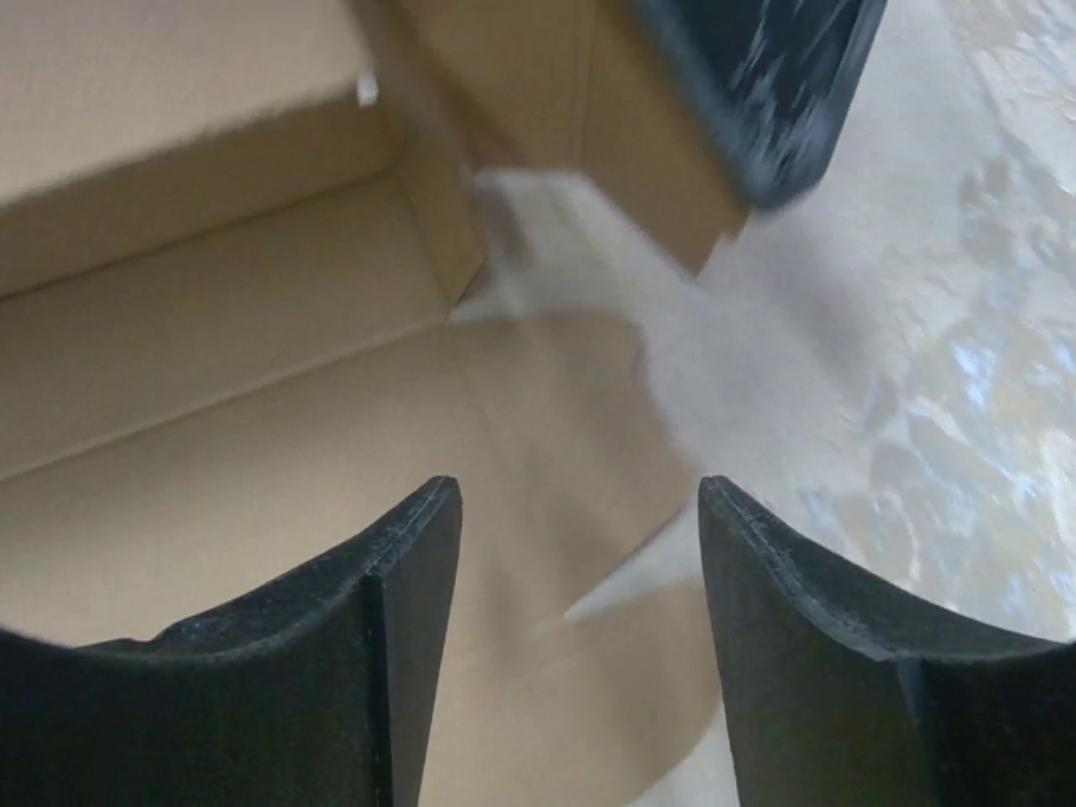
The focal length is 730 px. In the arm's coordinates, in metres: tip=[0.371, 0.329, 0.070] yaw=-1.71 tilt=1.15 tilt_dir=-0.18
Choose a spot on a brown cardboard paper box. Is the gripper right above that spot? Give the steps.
Brown cardboard paper box: pixel (172, 379)
Spot straight below the gripper: (559, 520)
Error right in the picture ≈ -0.108 m
Error up in the picture ≈ 0.037 m
Picture right, in the arm's axes = (cos(yaw), sin(yaw)) = (cos(-1.71), sin(-1.71)) = (-0.139, -0.990)
Picture up, in the arm's axes = (-sin(yaw), cos(yaw)) = (0.990, -0.139)
Move = error right × picture right + error up × picture up = -0.108 × (-0.139, -0.990) + 0.037 × (0.990, -0.139) = (0.052, 0.102) m
Goal = tip + move = (0.371, 0.329) + (0.052, 0.102) = (0.423, 0.431) m
Length of the move = √(0.052² + 0.102²) = 0.114 m
Lined up (within 0.02 m)? 0.114 ≥ 0.02, so no
